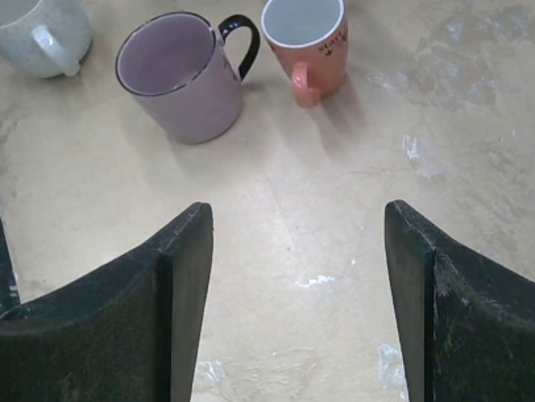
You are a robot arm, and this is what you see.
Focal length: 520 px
right or left: where does the cup have to go to get to the white mug seen at (38,29)? Format: JSON
Answer: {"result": "left"}
Which horizontal direction in the frame leads the purple mug seen at (174,66) to the handle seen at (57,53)? Format: JSON
Answer: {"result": "left"}
Is advancing the gripper 19 centimeters too little to take its fingertips up to the white mug seen at (38,29)? Format: JSON
Answer: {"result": true}
